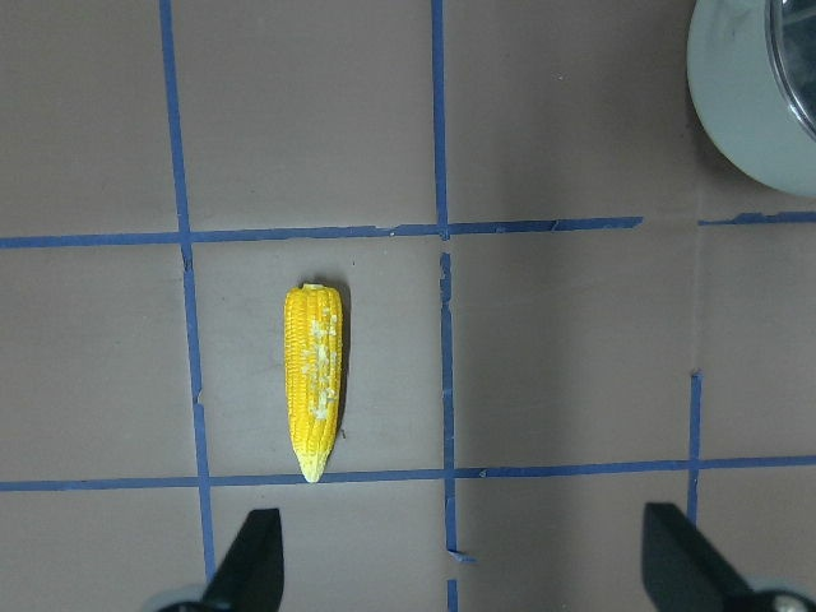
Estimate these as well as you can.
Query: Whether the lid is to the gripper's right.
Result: Yes
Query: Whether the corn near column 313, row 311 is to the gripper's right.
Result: No
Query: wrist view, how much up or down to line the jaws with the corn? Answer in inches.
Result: 0.6 up
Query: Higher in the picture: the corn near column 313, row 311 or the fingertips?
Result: The corn near column 313, row 311
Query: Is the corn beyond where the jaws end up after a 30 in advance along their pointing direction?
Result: No
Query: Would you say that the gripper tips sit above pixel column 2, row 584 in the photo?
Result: Yes
